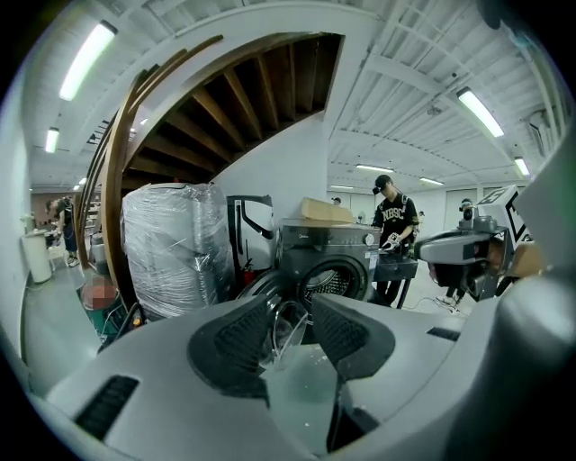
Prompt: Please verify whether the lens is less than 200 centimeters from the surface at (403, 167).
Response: no

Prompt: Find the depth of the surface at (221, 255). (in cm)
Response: Close to 85 centimeters.

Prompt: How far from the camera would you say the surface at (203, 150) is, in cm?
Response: The camera is 128 centimeters from the surface at (203, 150).

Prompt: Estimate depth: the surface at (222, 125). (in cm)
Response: 106 centimeters or so.

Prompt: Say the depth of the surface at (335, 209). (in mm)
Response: It's 1371 millimeters away.

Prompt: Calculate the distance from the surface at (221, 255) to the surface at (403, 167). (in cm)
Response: About 506 centimeters apart.

